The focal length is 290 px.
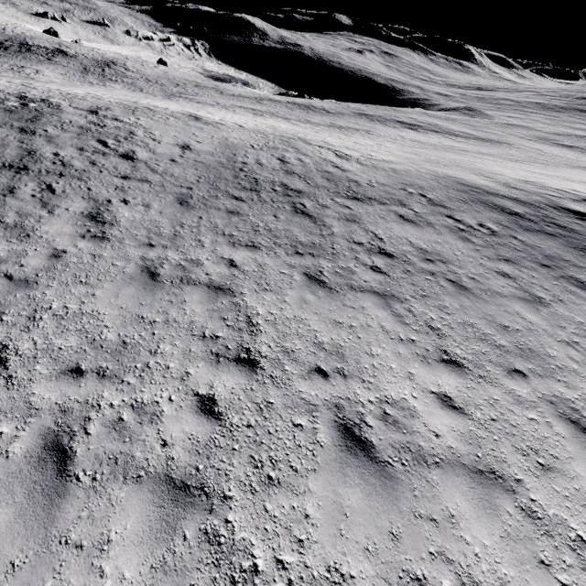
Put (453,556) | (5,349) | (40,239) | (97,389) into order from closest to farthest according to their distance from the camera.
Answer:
(453,556) < (97,389) < (5,349) < (40,239)

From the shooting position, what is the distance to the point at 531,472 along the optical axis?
14.2ft

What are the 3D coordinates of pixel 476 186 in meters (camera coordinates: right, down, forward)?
(9.86, -5.73, 15.73)

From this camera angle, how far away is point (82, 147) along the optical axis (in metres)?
12.7

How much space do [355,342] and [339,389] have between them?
1.24 meters

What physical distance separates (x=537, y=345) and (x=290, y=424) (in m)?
6.05

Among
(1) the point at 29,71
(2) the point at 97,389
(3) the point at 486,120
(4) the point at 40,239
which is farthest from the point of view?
(3) the point at 486,120

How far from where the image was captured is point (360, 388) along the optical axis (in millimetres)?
5203

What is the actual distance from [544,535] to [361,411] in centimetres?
260

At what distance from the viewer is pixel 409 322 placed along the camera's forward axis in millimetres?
6766

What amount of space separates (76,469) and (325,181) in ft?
42.1

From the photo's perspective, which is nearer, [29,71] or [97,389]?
[97,389]

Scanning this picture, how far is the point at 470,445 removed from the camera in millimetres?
4578

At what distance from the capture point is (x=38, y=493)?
11.4ft

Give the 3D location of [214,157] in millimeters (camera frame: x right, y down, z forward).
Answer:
(-3761, -6533, 14078)

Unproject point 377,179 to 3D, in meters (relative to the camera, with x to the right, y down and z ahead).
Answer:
(4.22, -5.63, 14.59)

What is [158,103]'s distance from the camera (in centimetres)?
2733

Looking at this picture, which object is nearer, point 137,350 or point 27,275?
point 137,350

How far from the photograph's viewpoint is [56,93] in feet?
67.9

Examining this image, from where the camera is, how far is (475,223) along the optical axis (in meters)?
11.7

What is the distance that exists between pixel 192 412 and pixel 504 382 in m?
5.80

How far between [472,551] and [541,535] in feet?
3.36

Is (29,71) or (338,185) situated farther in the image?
(29,71)
